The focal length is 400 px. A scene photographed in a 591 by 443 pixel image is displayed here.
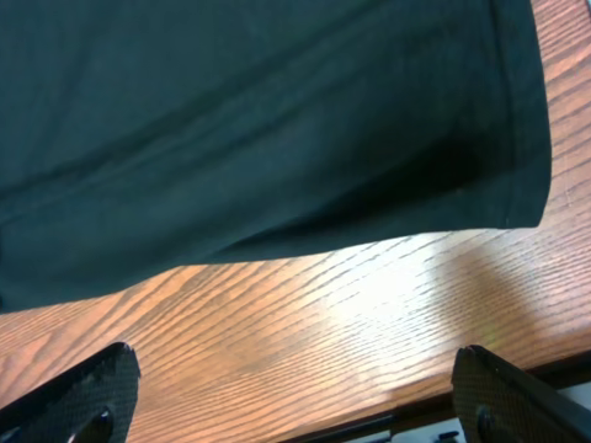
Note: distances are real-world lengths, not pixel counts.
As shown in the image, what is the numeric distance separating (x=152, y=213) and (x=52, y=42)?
0.13 meters

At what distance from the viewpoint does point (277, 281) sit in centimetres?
30.3

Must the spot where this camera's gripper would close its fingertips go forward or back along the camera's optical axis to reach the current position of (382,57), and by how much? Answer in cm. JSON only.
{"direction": "forward", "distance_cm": 13.1}

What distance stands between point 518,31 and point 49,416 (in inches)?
9.87

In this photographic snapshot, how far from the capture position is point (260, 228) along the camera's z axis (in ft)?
0.91

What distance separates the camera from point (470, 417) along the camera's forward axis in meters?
0.09

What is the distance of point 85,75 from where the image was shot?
259mm

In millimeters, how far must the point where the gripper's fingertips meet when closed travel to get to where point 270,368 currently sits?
265

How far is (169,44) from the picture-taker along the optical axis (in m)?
0.24

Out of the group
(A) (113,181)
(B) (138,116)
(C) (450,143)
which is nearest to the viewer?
(C) (450,143)

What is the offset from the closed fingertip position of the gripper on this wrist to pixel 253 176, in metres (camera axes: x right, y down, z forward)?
(-0.028, -0.065, 0.174)

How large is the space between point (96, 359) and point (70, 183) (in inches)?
9.93

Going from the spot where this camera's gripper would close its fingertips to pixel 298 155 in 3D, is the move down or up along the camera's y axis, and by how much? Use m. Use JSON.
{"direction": "up", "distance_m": 0.077}

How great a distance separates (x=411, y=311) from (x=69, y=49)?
294mm

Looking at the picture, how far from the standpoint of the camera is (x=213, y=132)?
0.26 meters

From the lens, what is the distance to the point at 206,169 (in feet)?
0.89

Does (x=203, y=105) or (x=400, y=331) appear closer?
(x=203, y=105)

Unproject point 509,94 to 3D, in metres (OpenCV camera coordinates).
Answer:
(0.119, -0.071, 0.221)

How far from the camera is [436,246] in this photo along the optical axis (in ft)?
0.89

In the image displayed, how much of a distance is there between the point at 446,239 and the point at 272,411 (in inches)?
8.85

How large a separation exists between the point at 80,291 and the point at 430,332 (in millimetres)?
286

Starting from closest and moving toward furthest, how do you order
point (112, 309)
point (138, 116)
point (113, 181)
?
point (138, 116) → point (113, 181) → point (112, 309)

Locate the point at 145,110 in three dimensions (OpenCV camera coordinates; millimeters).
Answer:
(-99, -73, 262)

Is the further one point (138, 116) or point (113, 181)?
point (113, 181)

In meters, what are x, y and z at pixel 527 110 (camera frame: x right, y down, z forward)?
(0.130, -0.063, 0.222)

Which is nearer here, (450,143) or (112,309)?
(450,143)

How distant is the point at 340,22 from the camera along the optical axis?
22.2 centimetres
